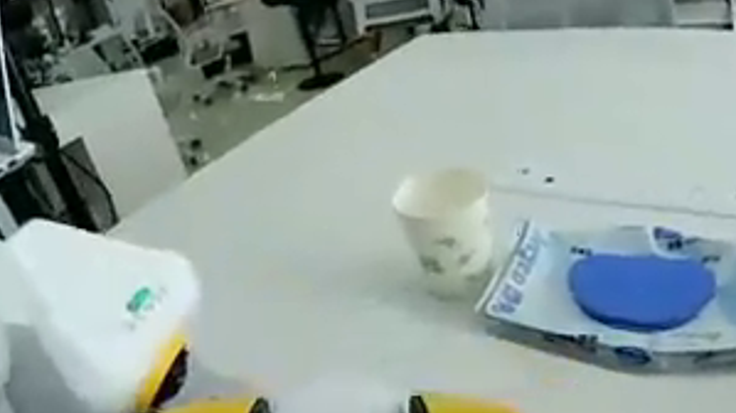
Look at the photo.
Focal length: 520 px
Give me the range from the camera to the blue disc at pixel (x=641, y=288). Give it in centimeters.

31.8 centimeters

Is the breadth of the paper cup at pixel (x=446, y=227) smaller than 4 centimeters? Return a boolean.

false

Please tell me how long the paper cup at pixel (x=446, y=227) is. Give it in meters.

0.099 meters

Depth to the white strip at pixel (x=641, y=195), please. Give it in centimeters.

43.5 centimeters

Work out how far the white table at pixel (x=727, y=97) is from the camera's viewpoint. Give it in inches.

21.4 inches

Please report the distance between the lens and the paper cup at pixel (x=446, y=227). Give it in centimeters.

37.3 centimeters

